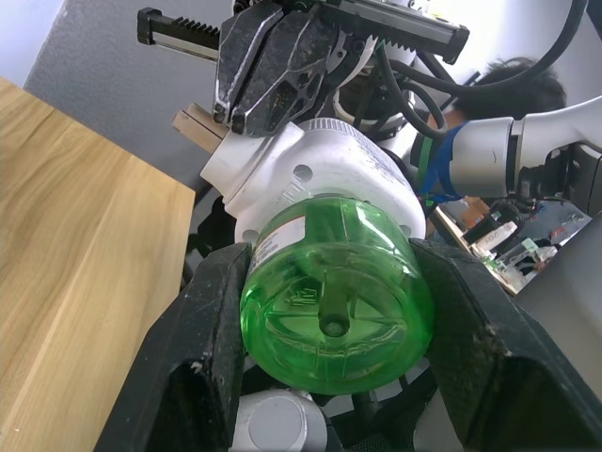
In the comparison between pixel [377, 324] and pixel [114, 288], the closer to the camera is pixel [377, 324].
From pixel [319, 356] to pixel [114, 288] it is 32.3 cm.
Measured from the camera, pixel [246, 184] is 10.7 cm away.
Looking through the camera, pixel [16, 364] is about 25.2 cm away.
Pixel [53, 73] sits 63.8 cm from the camera.
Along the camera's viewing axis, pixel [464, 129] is 27.2 cm out.
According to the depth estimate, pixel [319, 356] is 8.3 cm from the camera.
